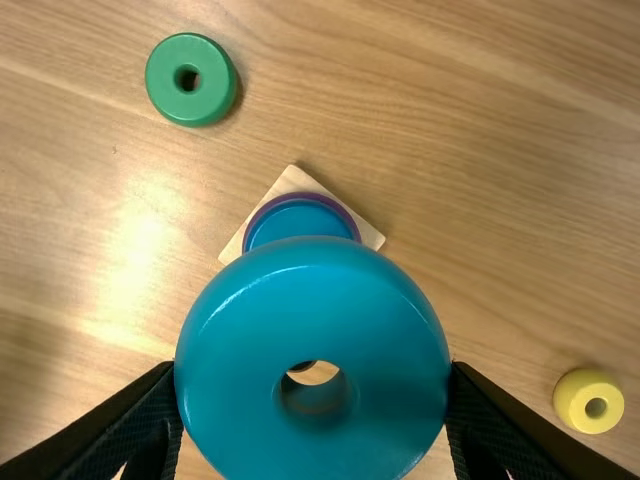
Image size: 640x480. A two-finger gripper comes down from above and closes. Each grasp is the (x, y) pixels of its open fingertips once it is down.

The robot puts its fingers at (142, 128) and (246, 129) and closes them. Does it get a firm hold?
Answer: No

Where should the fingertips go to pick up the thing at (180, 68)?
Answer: [[158, 130], [233, 38]]

